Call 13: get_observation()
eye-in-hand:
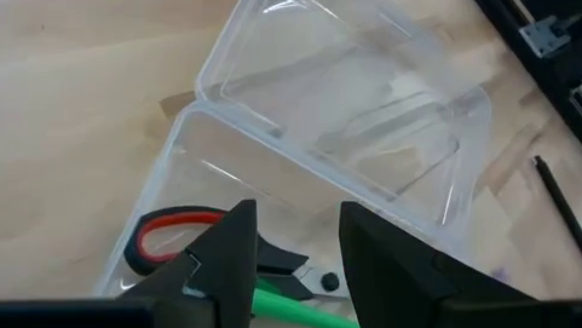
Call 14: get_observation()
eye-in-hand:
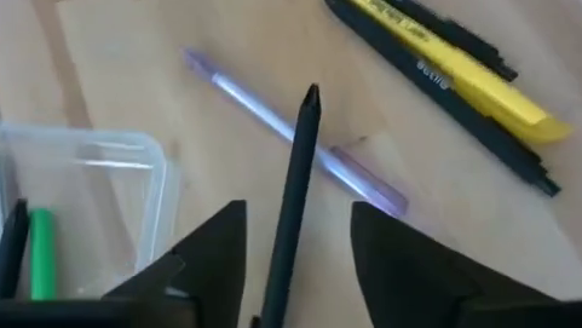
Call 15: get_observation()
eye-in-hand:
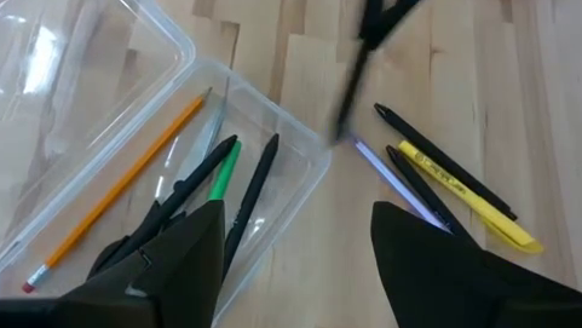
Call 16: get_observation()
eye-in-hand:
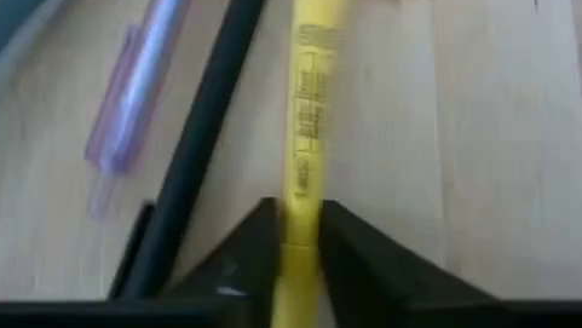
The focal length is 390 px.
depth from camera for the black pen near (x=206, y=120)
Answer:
3.7 in
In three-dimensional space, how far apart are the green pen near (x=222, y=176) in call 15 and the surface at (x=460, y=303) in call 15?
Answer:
9.5 in
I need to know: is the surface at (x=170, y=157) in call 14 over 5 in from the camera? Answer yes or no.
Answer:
Yes
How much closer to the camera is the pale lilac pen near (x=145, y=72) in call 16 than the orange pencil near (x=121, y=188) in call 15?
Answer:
7.5 in
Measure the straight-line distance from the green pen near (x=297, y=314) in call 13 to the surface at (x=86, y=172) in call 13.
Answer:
5.3 in
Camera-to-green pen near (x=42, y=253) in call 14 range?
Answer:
6.7 in
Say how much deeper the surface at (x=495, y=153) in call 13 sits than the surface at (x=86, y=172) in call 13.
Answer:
9.8 in
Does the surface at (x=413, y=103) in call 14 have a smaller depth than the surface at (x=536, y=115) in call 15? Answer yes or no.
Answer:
Yes
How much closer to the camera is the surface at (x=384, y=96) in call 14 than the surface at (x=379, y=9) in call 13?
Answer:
10.2 in
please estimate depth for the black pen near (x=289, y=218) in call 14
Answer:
6.8 in
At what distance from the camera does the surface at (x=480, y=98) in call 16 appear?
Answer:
4.0 in
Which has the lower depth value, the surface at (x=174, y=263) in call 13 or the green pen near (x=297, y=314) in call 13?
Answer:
The surface at (x=174, y=263) in call 13
